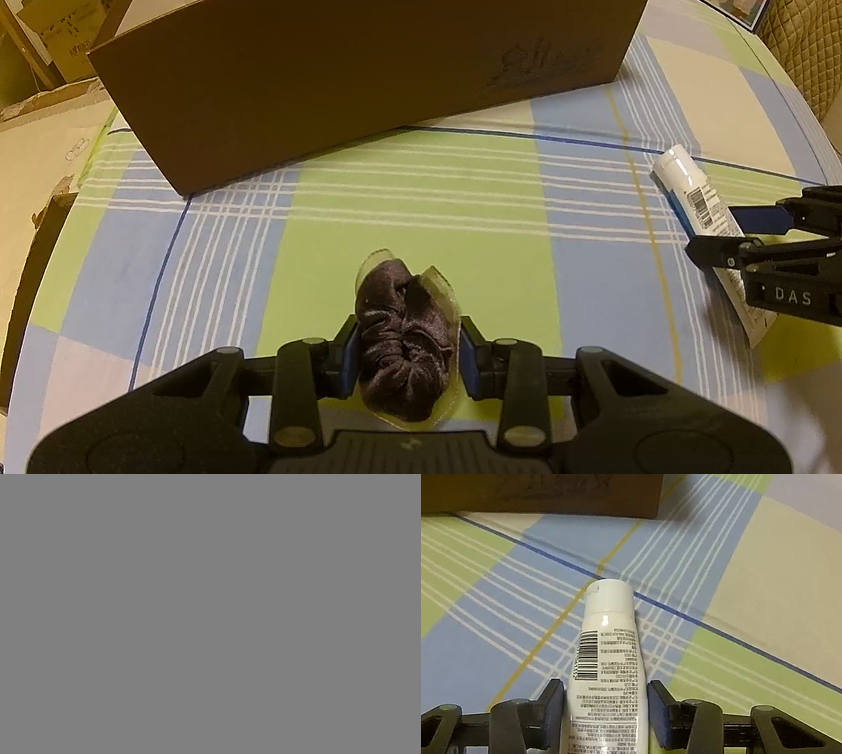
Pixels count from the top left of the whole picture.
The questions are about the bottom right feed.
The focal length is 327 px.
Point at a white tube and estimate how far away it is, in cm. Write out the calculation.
Pixel: (606, 679)
Endpoints: (572, 677), (646, 679)
Apparent size = √((646 − 572)² + (679 − 677)²) = 74 px
Physical size ≈ 3.1 cm
Depth = focal length × physical size ÷ apparent size = 327 × 3.1 ÷ 74 = 13.7 cm
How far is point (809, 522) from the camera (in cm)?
25.8
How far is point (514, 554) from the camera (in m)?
0.231
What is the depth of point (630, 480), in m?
0.222
